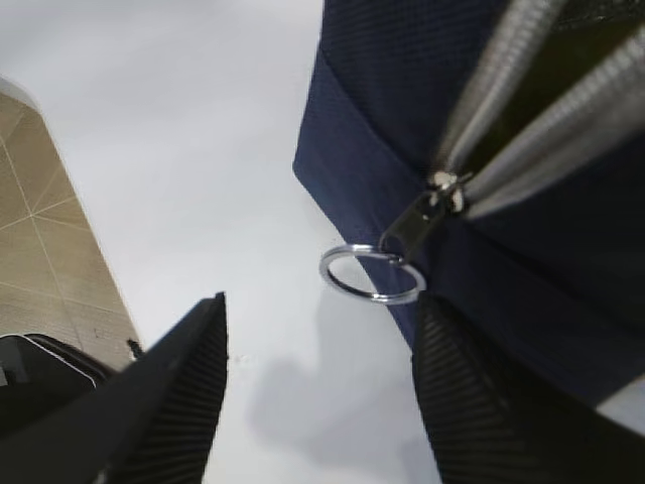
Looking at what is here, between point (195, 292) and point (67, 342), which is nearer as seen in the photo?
point (195, 292)

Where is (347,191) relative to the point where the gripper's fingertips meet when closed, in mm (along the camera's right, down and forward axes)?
(8, -36, 37)

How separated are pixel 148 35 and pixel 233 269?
143 millimetres

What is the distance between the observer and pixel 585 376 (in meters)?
0.12

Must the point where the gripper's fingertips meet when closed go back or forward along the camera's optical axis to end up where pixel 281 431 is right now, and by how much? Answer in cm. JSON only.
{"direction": "forward", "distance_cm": 6.0}

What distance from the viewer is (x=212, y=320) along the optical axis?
0.10 metres

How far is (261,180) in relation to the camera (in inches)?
8.96

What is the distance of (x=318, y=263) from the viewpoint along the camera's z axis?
0.21m

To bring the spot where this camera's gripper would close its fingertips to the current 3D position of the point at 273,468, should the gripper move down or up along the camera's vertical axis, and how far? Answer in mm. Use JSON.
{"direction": "down", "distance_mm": 61}

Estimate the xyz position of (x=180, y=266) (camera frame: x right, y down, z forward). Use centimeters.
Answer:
(-6.0, 1.8, 20.7)

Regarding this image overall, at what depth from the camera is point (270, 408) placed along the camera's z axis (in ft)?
0.60

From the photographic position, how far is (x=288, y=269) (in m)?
0.21

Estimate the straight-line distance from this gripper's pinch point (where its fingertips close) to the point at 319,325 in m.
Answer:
0.08

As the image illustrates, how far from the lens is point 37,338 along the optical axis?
949 millimetres

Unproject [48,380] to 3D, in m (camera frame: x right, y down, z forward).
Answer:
(-0.483, 0.274, 0.872)

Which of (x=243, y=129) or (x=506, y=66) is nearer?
(x=506, y=66)

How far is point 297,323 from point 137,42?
0.17 m

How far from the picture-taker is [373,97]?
113 mm

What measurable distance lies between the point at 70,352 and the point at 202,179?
88.5cm

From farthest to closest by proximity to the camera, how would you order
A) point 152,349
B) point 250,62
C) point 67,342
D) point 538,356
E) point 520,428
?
1. point 67,342
2. point 250,62
3. point 538,356
4. point 152,349
5. point 520,428

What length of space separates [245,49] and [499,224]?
0.20 meters

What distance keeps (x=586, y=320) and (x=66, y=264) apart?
45.36 inches

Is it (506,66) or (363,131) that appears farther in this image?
(363,131)

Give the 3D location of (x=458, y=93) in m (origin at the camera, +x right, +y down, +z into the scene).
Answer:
(0.023, -0.023, 0.087)

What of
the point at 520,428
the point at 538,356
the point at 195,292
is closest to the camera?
the point at 520,428

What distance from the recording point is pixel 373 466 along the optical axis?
17.8 cm

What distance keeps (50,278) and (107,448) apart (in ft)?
3.76
